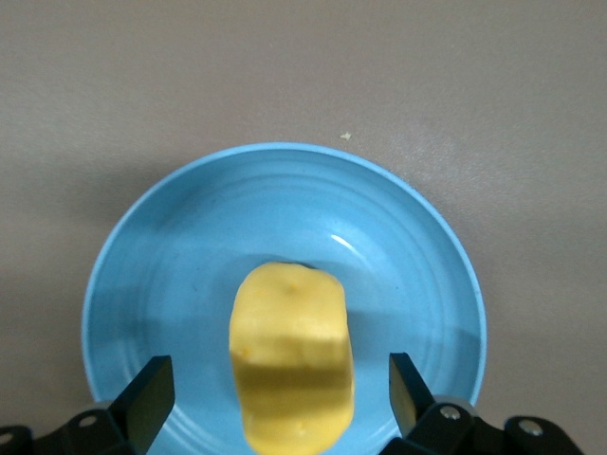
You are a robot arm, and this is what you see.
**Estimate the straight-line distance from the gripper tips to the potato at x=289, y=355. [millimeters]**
14

